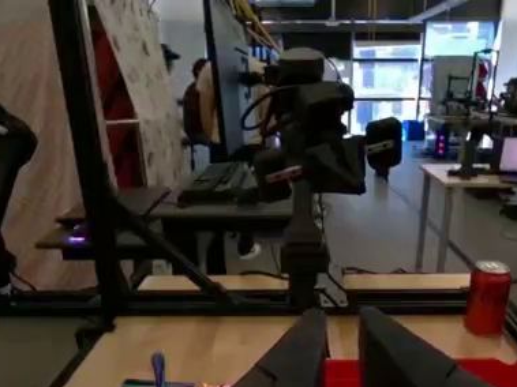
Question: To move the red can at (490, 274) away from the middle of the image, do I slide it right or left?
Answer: right

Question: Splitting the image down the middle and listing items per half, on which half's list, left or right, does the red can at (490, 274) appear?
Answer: right

